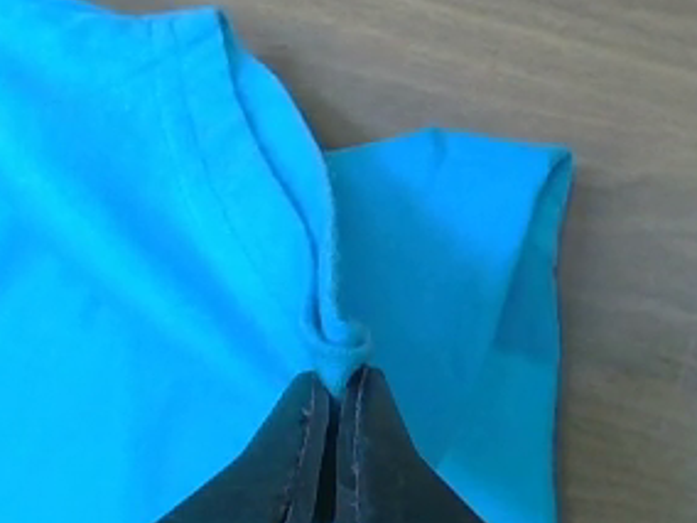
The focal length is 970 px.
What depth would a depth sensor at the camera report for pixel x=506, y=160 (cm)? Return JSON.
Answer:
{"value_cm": 23.9}
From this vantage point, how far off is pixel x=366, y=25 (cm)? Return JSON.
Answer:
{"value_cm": 26.4}
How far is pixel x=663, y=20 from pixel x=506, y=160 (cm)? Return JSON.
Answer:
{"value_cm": 5.3}
